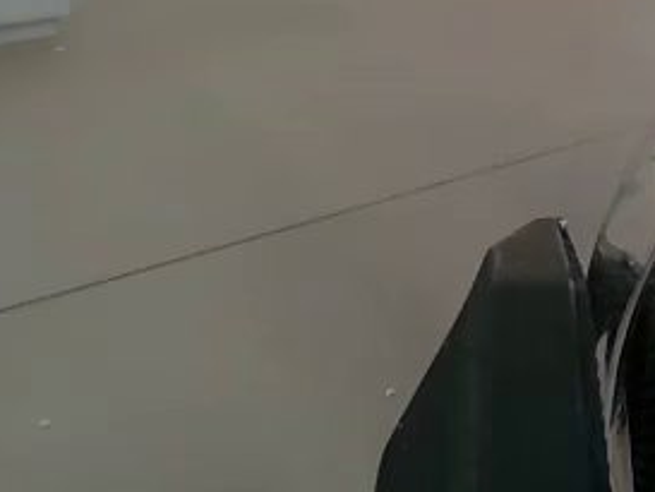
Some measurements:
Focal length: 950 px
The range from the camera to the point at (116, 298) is 18.7 centimeters.
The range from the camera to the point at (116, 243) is 20.2 centimeters.
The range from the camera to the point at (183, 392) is 16.7 centimeters.
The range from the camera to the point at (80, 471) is 15.2 centimeters.
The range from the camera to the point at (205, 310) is 18.6 centimeters.
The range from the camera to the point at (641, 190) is 7.4 centimeters.
